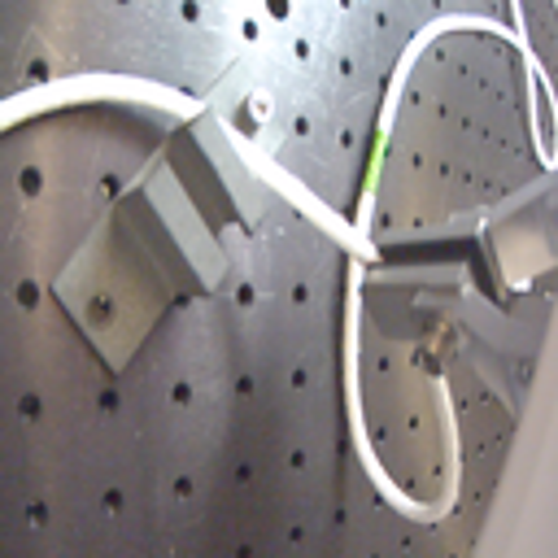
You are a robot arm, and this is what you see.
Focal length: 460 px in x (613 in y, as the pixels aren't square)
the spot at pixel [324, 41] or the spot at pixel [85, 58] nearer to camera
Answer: the spot at pixel [85, 58]
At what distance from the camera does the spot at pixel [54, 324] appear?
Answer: approx. 12.2 cm
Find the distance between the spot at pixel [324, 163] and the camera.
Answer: approx. 18.2 cm
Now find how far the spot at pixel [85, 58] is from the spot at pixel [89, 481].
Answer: approx. 9.7 cm
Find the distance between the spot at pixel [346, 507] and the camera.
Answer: approx. 19.3 cm
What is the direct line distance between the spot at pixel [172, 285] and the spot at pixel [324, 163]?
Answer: approx. 7.7 cm
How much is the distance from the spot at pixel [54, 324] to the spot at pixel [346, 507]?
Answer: approx. 13.6 cm
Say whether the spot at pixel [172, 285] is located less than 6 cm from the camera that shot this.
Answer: no
